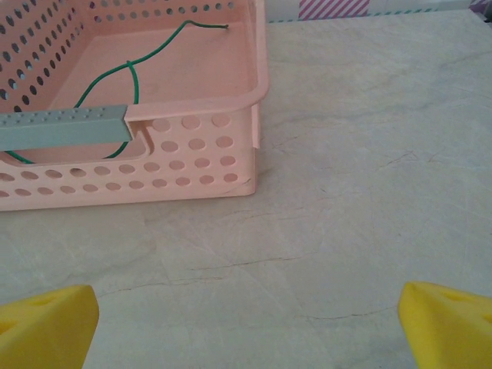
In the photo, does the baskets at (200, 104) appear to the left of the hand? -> Yes
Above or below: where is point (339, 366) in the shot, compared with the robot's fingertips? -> Below
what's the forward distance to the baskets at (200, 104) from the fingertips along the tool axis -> ~66 mm
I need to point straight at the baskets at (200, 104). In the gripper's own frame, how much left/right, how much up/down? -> Left 20 mm / up 46 mm
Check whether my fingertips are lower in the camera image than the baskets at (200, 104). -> Yes
